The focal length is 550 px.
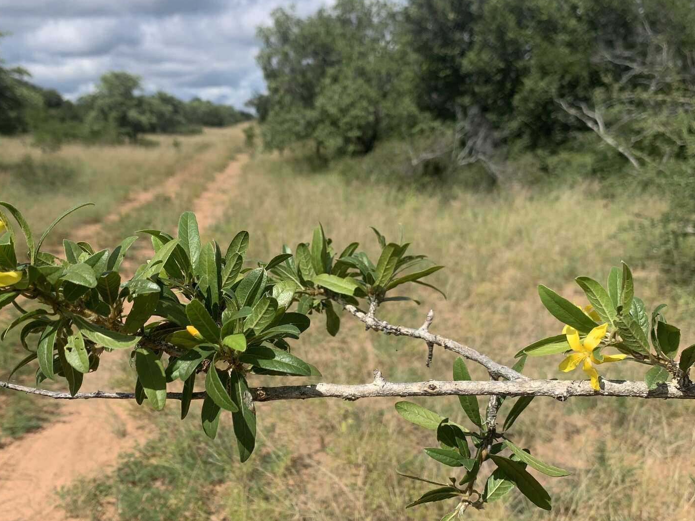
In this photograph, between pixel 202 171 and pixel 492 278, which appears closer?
pixel 492 278

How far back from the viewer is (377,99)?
11.8 meters

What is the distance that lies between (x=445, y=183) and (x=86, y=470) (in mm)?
8135

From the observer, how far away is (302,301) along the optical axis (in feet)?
3.76

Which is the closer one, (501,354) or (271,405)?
(271,405)

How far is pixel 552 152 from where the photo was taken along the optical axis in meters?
11.2

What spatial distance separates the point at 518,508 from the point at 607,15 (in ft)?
36.7

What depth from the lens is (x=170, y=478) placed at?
2926 mm

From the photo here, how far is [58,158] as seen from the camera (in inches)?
621

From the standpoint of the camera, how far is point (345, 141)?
12.6 meters

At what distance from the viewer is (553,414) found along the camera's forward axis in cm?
349

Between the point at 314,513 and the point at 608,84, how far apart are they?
33.7ft

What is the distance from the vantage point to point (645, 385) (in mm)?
759

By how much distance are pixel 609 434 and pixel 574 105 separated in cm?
886

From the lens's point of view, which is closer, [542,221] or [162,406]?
[162,406]

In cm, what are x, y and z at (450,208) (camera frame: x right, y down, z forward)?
(154, -78, 853)

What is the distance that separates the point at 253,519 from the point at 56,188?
35.8ft

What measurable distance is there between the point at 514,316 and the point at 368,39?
11051 millimetres

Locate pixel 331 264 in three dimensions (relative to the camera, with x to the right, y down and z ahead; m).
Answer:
(-0.04, 0.01, 1.21)

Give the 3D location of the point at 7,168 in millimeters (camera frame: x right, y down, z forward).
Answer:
(-7950, -2139, 12410)

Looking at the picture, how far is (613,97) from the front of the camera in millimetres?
9413

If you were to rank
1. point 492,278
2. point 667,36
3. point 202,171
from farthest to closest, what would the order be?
point 202,171 → point 667,36 → point 492,278

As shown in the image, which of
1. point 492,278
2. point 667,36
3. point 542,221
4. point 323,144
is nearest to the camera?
point 492,278
